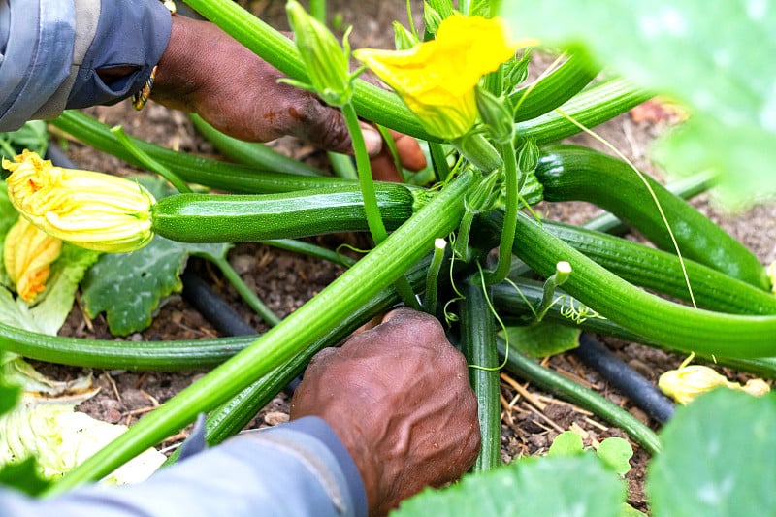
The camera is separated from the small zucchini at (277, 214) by 27.7 inches.
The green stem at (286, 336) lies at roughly 23.8 inches from the camera.
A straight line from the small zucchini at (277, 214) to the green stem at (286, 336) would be 4.8 inches long.
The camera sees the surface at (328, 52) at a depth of 22.3 inches.
